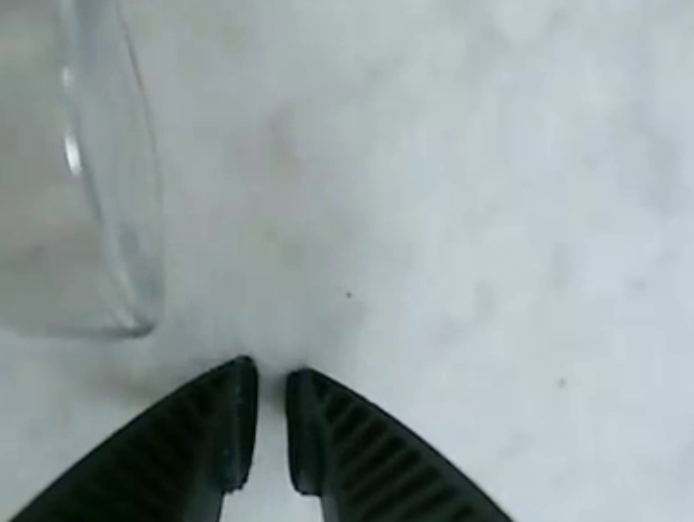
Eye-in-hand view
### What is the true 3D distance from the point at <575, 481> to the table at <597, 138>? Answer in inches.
2.6

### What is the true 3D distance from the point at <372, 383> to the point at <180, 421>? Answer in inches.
1.6

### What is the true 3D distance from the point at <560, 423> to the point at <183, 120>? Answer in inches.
3.5

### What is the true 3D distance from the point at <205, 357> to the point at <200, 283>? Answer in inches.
0.5

